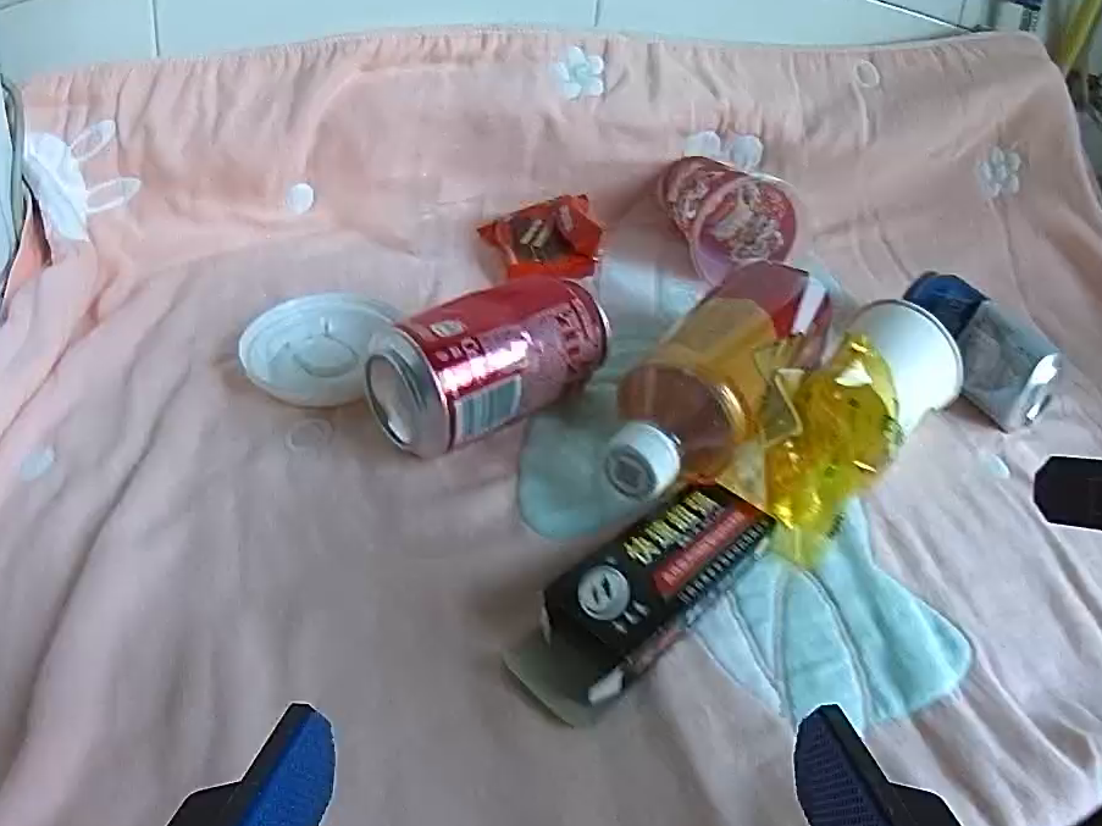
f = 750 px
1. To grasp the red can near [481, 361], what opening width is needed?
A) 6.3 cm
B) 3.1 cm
A
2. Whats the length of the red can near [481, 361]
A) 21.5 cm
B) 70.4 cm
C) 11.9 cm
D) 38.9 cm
C
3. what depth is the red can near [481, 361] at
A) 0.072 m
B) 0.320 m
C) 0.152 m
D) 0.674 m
B
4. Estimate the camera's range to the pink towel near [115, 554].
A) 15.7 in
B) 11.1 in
B
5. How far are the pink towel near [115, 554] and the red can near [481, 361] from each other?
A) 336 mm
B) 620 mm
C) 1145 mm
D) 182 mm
D
